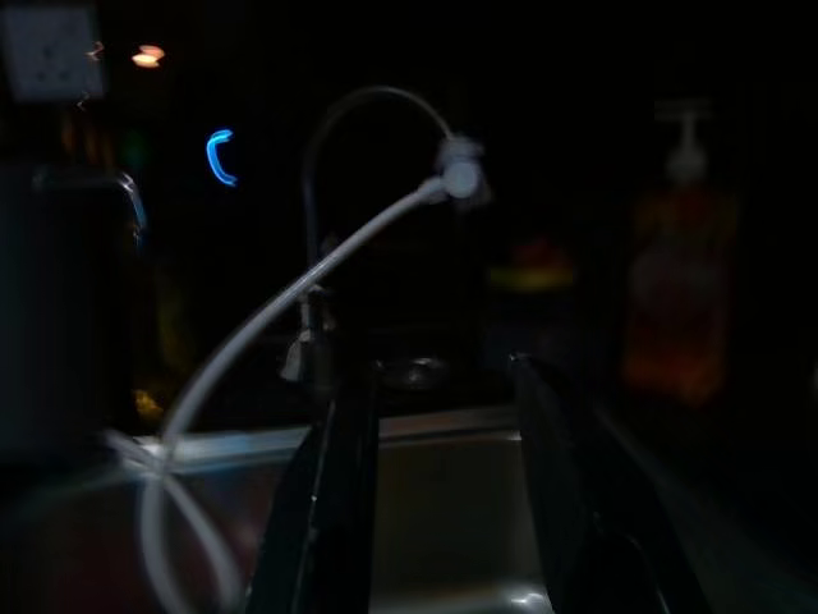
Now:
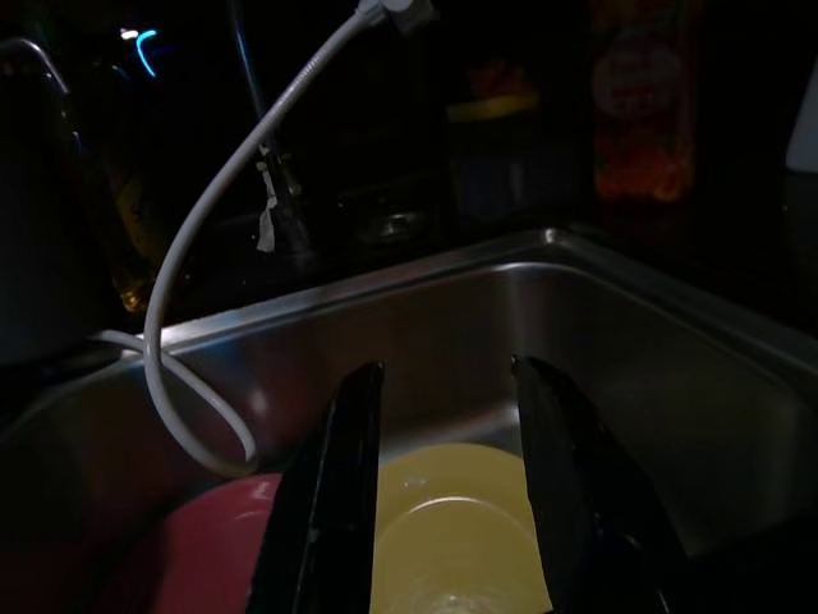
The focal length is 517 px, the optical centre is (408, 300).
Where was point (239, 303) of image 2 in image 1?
[251, 429]
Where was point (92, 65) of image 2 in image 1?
[170, 190]
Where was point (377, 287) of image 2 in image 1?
[391, 436]
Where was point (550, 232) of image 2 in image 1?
hidden
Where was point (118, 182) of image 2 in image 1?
[164, 295]
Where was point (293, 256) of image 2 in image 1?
[314, 387]
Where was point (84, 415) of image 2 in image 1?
[69, 525]
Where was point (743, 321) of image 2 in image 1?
[773, 576]
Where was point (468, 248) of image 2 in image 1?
[488, 410]
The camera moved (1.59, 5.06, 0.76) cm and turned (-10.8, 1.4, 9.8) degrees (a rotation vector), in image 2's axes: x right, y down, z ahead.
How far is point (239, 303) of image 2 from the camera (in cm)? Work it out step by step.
In image 1: (251, 429)
Lens distortion: small
With the camera's turn undone = (251, 429) rotated by (10.8, -1.4, -9.8) degrees = (258, 355)
Disparity in y = 355 - 303 = 52 px
Pixels from centre = 355 - 300 = 55 px
Depth = (focal length * move down - pixels from centre * move ahead) / disparity = (517 * 5.06 - 55 * 0.76) / 52 = (2616.02 - 41.8) / 52 = 2574.22 / 52 = 49.5 cm
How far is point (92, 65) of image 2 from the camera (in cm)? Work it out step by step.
In image 1: (170, 190)
Lens distortion: small
With the camera's turn undone = (170, 190) rotated by (10.8, -1.4, -9.8) degrees = (116, 128)
Disparity in y = 128 - 65 = 63 px
Pixels from centre = 128 - 300 = -172 px
Depth = (focal length * move down - pixels from centre * move ahead) / disparity = (517 * 5.06 - (-172) * 0.76) / 63 = (2616.02 - (-130.72)) / 63 = 2746.74 / 63 = 43.6 cm
